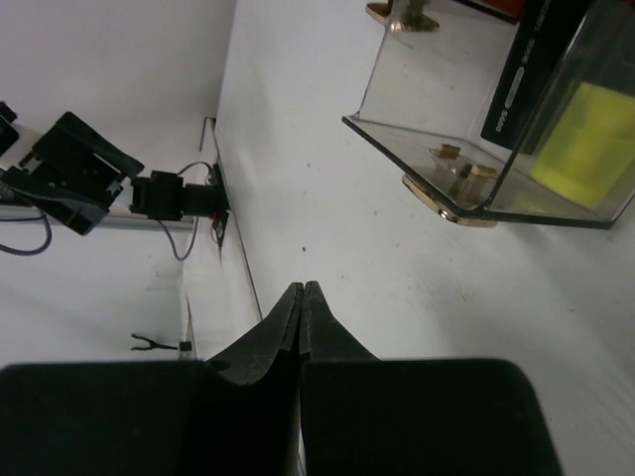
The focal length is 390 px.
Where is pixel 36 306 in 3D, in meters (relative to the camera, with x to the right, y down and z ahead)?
(-0.744, 0.174, 1.018)

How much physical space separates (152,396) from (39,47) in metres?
1.007

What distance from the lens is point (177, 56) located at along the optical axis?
2.852 feet

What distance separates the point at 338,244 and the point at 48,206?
1.170 ft

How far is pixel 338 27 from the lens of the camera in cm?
32.2

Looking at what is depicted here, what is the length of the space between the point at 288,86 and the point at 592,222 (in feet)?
1.220

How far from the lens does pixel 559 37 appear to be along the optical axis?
0.395ft

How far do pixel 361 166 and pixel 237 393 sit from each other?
0.824ft

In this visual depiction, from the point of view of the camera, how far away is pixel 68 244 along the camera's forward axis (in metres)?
0.952

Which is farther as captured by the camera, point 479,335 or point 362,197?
point 362,197

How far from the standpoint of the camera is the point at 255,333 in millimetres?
95

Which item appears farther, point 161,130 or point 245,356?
point 161,130

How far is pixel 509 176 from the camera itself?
100mm

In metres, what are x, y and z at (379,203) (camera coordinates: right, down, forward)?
(0.039, -0.024, 0.258)

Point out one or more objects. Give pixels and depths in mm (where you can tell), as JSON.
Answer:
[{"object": "pulled-out clear drawer", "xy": [446, 149]}, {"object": "yellow block", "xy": [585, 139], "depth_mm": 109}]

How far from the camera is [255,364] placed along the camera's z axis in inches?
2.92

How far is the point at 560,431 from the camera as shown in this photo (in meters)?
0.142
